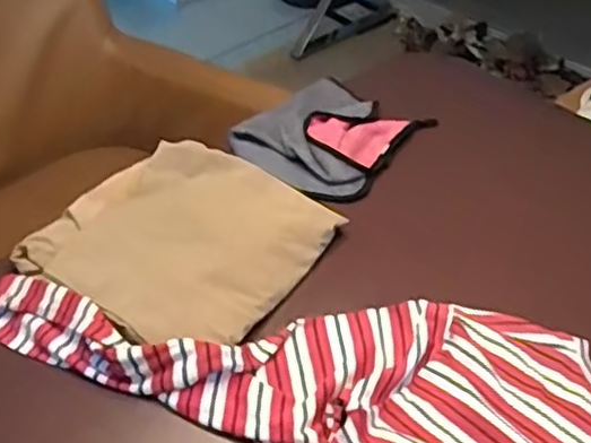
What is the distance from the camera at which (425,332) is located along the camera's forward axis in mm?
691

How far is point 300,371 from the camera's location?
0.666m

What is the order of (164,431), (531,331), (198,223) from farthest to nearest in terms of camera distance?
(198,223), (531,331), (164,431)

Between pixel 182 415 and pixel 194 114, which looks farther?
pixel 194 114

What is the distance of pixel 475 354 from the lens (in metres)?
0.678

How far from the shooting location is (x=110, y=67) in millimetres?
1496

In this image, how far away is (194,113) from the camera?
1.367 meters

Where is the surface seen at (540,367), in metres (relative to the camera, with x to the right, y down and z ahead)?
(0.224, 0.134, 0.668)

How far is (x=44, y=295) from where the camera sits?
27.65 inches

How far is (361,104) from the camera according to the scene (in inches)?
39.13

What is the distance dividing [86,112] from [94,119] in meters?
0.025

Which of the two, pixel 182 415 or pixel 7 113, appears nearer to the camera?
pixel 182 415

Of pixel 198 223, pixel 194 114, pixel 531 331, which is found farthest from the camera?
pixel 194 114

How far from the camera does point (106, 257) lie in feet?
2.438

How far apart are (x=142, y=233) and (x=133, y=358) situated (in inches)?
6.54

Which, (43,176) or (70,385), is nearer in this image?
(70,385)

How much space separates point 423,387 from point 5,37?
104.7 centimetres

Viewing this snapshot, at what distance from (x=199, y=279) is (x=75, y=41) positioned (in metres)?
0.868

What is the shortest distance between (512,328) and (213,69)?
1.134 meters

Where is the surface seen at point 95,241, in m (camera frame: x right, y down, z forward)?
(-0.203, 0.020, 0.763)

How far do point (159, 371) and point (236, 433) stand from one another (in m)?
0.086

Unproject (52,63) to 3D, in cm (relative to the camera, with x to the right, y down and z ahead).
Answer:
(-45.4, -29.5, 140.9)

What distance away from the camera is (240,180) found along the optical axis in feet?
2.610
